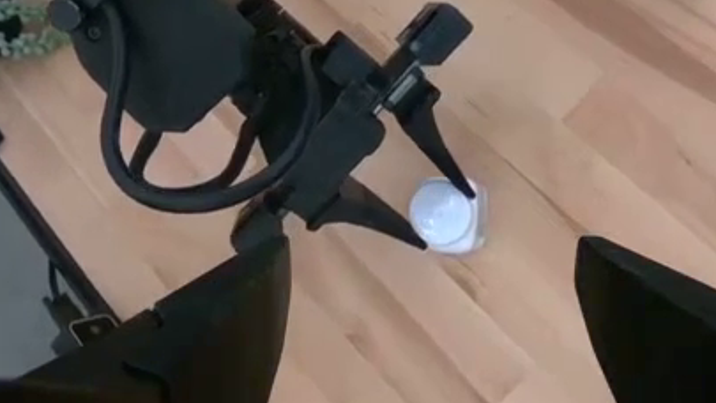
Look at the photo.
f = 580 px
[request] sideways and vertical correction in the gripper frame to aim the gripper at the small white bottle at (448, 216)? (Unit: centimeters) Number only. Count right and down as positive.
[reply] (2.7, 10.0)
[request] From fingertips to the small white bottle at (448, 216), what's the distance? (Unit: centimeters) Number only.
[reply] 24.3
